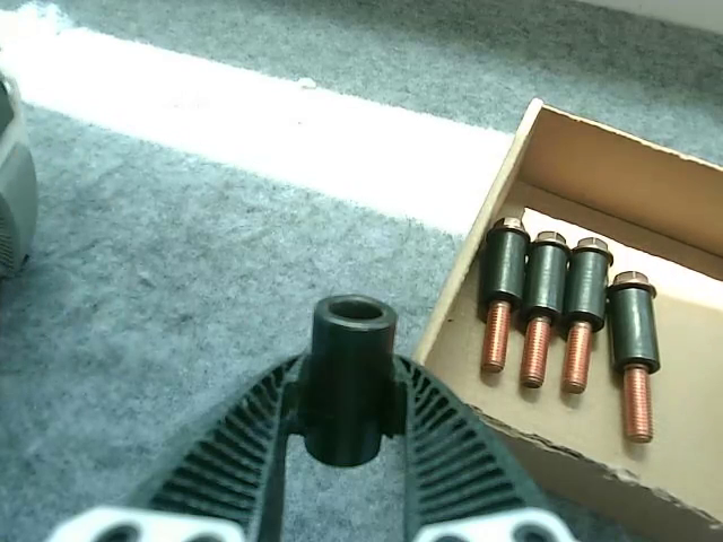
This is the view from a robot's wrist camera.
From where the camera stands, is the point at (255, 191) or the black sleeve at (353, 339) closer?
the black sleeve at (353, 339)
